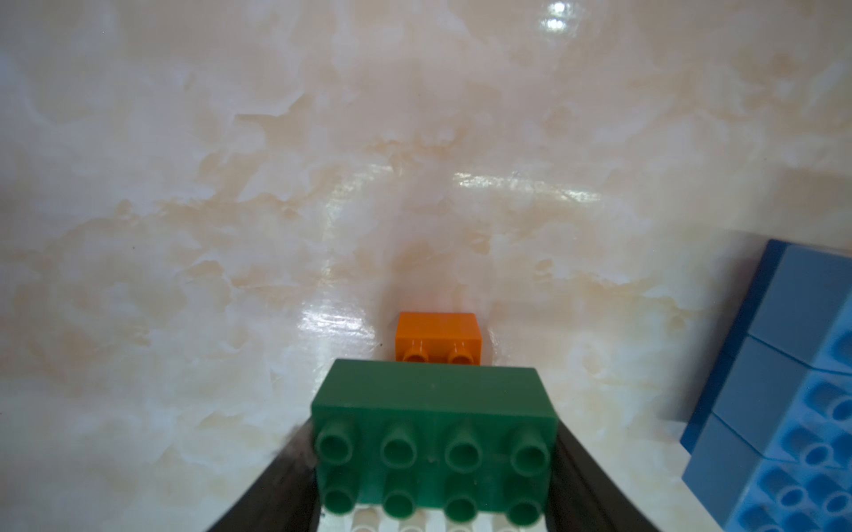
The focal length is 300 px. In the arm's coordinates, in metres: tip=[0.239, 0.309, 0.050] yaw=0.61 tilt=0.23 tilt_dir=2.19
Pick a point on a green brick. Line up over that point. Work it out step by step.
Green brick: at (432, 414)
Going straight down, the gripper lands at: (428, 429)
Gap right in the picture ≈ 0.001 m
Gap up in the picture ≈ 0.024 m
Picture right, in the arm's axes = (cos(yaw), sin(yaw)) = (cos(0.61), sin(0.61)) = (0.820, 0.573)
Picture up, in the arm's axes = (-sin(yaw), cos(yaw)) = (-0.573, 0.820)
Move = gap right × picture right + gap up × picture up = 0.001 × (0.820, 0.573) + 0.024 × (-0.573, 0.820) = (-0.013, 0.020) m
Target = tip + move = (0.239, 0.309) + (-0.013, 0.020) = (0.226, 0.329) m
Length of the move = √((-0.013)² + 0.020²) = 0.024 m
Lined up before moving (within 0.02 m)? 0.024 ≥ 0.02, so no
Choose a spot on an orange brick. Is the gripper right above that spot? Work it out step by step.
Orange brick: at (437, 334)
Going straight down, the gripper lands at: (428, 429)
Gap right in the picture ≈ 0.003 m
Gap up in the picture ≈ 0.022 m
Picture right, in the arm's axes = (cos(yaw), sin(yaw)) = (cos(0.61), sin(0.61)) = (0.820, 0.573)
Picture up, in the arm's axes = (-sin(yaw), cos(yaw)) = (-0.573, 0.820)
Move = gap right × picture right + gap up × picture up = 0.003 × (0.820, 0.573) + 0.022 × (-0.573, 0.820) = (-0.010, 0.020) m
Target = tip + move = (0.239, 0.309) + (-0.010, 0.020) = (0.229, 0.329) m
Length of the move = √((-0.010)² + 0.020²) = 0.022 m
Lined up (within 0.02 m)? 0.022 ≥ 0.02, so no
